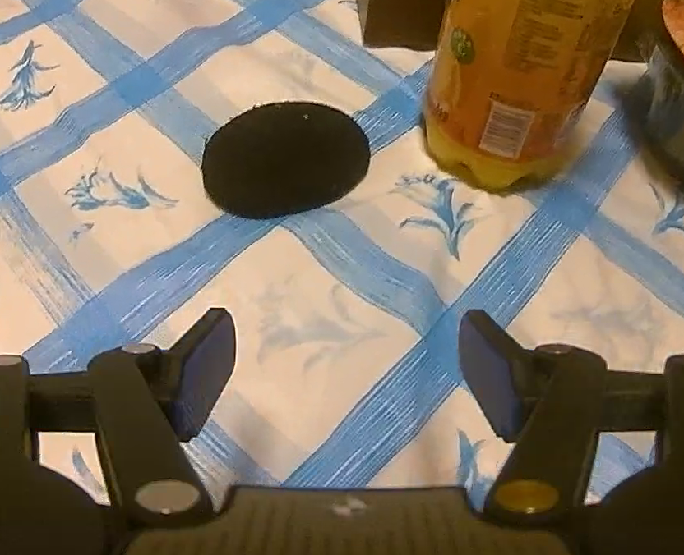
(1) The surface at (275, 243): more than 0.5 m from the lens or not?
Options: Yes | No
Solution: No
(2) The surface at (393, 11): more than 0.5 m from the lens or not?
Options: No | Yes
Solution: No
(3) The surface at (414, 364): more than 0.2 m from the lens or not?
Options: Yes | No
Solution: Yes
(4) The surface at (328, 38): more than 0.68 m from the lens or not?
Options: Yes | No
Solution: No
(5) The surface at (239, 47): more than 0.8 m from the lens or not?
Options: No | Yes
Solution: No
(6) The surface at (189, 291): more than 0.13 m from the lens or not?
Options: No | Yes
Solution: Yes
